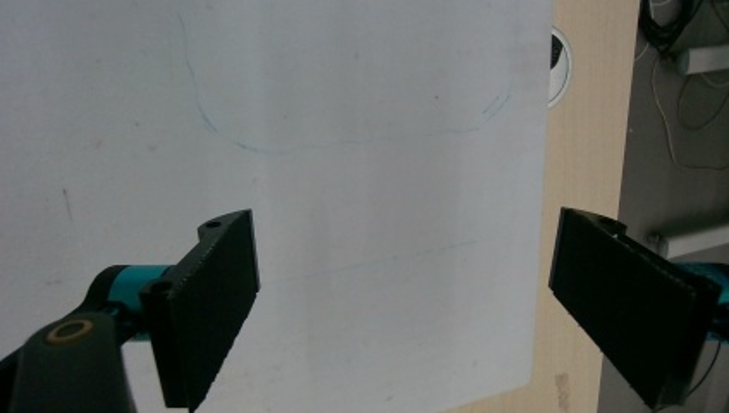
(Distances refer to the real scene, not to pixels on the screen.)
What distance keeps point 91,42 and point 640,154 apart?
157.9 centimetres

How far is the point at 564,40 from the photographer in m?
0.259

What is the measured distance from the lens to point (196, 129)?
0.599 ft

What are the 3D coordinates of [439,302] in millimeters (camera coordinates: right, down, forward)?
(50, 63, 247)

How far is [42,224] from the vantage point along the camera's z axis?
172 mm

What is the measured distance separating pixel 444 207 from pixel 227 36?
151 millimetres

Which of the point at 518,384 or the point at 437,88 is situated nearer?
the point at 437,88

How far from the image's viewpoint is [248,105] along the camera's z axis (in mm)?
187

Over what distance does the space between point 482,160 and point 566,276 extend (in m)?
0.137

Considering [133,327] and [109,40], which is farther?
[109,40]

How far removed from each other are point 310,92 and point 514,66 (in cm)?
12.6

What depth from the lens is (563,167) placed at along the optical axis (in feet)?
0.934

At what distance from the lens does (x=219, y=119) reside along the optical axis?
0.606 feet

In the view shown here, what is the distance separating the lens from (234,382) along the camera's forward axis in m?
0.217

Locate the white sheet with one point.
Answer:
[344,129]

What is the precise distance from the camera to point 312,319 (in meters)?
0.223

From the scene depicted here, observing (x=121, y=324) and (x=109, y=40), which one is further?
(x=109, y=40)

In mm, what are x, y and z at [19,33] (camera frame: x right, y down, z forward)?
(-143, -72, 155)
